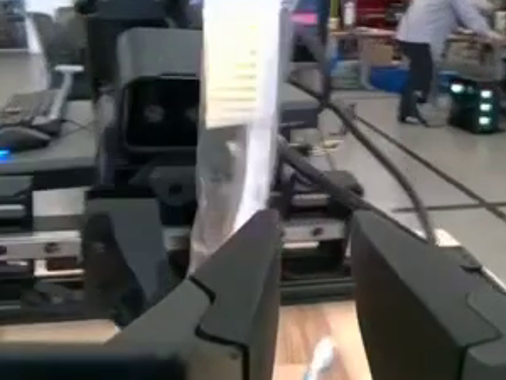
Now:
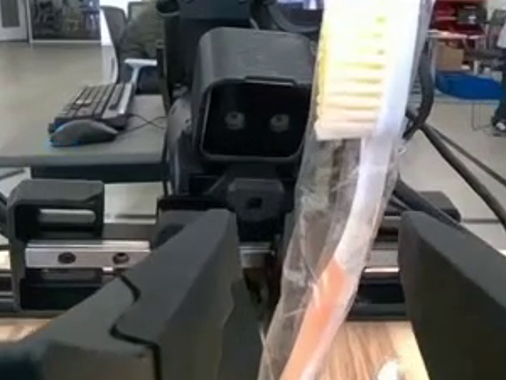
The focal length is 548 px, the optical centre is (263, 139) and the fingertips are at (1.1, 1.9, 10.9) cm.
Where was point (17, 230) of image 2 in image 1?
out of view
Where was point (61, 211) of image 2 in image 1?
out of view
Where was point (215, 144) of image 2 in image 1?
[136, 137]
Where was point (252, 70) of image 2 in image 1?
[168, 66]
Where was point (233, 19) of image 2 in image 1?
[151, 19]
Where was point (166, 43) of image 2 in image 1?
[88, 43]
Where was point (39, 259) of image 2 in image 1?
out of view
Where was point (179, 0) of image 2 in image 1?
[97, 2]
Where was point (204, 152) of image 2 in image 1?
[127, 145]
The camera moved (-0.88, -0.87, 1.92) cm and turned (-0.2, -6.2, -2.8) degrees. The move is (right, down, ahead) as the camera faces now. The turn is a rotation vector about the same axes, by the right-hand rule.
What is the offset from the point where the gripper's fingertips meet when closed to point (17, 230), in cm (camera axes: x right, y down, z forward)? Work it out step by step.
Match in image 1: out of view, so can't triangulate
Depth ≈ 20.7 cm
Right of the camera = (x - centre x) × depth / focal length = (17 - 263) × 20.7 / 548 = -9.3 cm
Down from the camera = (y - centre y) × depth / focal length = (230 - 139) × 20.7 / 548 = 3.4 cm
Offset = (right, down, depth) - fingertips = (-9.3, 3.4, 20.7) - (1.1, 1.9, 10.9) = (-10.4, 1.5, 9.8) cm
Between the fingers? no
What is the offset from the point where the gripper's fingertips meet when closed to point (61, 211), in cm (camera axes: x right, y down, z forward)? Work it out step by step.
Match in image 1: out of view, so can't triangulate
Depth ≈ 21.2 cm
Right of the camera = (x - centre x) × depth / focal length = (61 - 263) × 21.2 / 548 = -7.8 cm
Down from the camera = (y - centre y) × depth / focal length = (211 - 139) × 21.2 / 548 = 2.8 cm
Offset = (right, down, depth) - fingertips = (-7.8, 2.8, 21.2) - (1.1, 1.9, 10.9) = (-8.9, 0.9, 10.3) cm
Between the fingers? no
